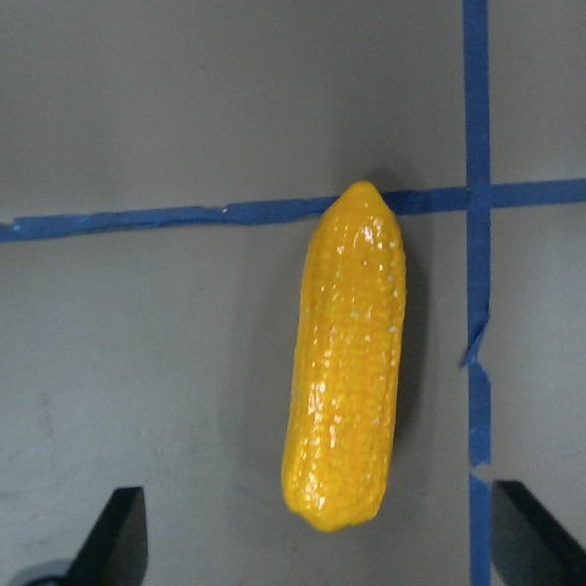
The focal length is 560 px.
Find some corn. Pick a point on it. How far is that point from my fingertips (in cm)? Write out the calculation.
Where the fingertips would meet: pixel (315, 501), depth ≈ 16.0 cm
Corn: pixel (348, 366), depth ≈ 20.4 cm
Forward = object depth - fingertip depth = 20.4 - 16.0 = 4.4 cm
Right of the fingertips ≈ 1.5 cm
Down from the fingertips ≈ -3.2 cm
Distance = √(forward² + right² + down²) = √(4.4² + 1.5² + (-3.2)²) = 5.6 cm
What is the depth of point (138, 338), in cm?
22.9
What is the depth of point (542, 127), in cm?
21.8
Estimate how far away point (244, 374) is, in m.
0.23
